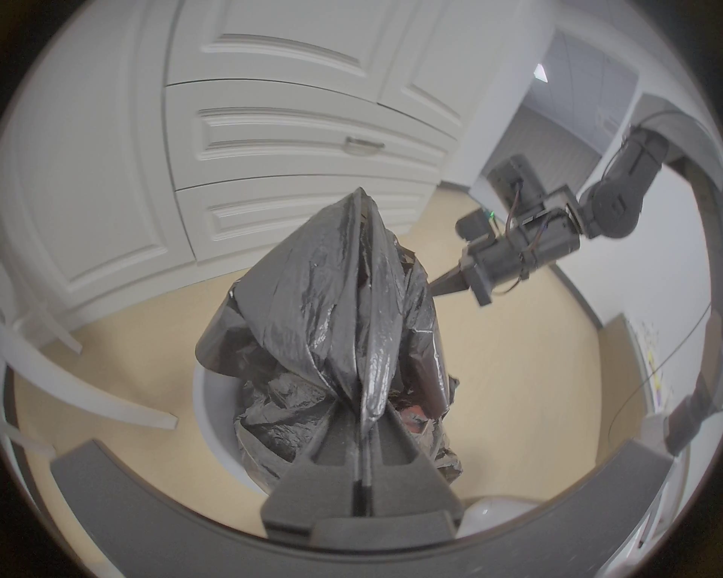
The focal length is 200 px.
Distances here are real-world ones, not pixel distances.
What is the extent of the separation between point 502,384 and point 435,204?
120.0 cm

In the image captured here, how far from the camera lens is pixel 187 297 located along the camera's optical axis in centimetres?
39.4

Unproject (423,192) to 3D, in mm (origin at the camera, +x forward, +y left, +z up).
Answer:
(674, -235, 368)

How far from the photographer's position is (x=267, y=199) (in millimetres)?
385

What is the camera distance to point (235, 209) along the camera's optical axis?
0.358m

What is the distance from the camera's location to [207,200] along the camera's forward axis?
30.2cm

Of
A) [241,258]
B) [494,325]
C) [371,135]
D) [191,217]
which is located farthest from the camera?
[494,325]

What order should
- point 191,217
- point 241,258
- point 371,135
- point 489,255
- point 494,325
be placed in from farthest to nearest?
1. point 494,325
2. point 241,258
3. point 371,135
4. point 191,217
5. point 489,255

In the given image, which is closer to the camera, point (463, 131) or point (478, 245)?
point (478, 245)

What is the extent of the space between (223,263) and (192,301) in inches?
4.96

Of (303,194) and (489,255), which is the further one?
(303,194)

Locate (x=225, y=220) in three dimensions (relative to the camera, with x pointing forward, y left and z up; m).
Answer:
(0.360, 0.296, 0.150)

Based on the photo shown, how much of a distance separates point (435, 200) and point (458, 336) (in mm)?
1159

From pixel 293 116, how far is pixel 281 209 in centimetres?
20.9

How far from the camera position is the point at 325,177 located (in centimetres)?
42.4

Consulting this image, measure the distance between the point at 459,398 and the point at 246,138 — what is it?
0.745 metres

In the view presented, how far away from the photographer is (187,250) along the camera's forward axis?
34.6 centimetres

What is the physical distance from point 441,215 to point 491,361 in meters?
0.956

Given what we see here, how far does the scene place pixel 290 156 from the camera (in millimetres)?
336

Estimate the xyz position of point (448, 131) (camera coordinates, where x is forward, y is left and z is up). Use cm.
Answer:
(48.0, -27.7, 50.0)

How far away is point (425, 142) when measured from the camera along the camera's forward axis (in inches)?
18.80

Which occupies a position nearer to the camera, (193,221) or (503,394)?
(193,221)

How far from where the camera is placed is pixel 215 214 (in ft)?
1.101
